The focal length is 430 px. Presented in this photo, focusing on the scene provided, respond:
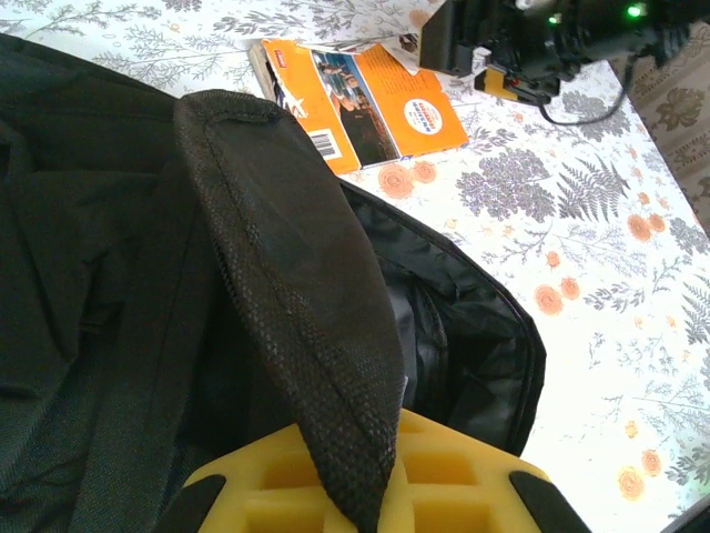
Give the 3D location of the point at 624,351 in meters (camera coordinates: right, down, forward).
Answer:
(0.312, 0.099, 0.503)

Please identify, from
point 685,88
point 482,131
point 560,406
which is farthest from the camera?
point 685,88

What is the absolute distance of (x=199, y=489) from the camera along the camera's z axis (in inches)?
2.54

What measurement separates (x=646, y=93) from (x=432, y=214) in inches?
21.35

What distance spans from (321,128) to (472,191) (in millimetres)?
190

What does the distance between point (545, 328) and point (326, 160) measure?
11.79 inches

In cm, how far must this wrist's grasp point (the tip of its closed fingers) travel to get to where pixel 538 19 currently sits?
36.3

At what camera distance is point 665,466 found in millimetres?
466

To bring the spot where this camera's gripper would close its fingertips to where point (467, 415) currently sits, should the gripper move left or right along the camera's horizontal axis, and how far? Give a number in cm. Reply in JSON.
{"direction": "right", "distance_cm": 7.8}

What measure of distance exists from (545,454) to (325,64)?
0.472m

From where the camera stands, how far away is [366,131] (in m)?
0.474

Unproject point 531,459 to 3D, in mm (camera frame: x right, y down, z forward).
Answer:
(168, 186, 415)

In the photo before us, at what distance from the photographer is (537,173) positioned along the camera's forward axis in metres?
0.557

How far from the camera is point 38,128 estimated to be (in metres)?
0.277

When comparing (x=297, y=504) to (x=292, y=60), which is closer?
(x=297, y=504)

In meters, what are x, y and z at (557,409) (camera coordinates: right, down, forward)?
(0.206, 0.147, 0.445)

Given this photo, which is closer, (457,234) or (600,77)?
(457,234)

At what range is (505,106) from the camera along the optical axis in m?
0.582

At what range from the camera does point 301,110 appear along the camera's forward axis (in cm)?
45.0

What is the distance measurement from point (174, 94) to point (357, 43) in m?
0.223

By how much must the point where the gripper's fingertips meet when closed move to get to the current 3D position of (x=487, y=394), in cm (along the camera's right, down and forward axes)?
(9.2, 5.8, 22.0)

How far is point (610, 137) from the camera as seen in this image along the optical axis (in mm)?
639

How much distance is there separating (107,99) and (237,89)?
175mm

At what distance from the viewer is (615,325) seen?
20.17 inches

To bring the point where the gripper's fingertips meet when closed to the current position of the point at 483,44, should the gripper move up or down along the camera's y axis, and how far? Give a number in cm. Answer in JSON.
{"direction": "up", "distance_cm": 22.2}

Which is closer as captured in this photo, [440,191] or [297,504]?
[297,504]

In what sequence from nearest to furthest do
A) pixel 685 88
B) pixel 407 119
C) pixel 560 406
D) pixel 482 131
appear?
pixel 560 406 → pixel 407 119 → pixel 482 131 → pixel 685 88
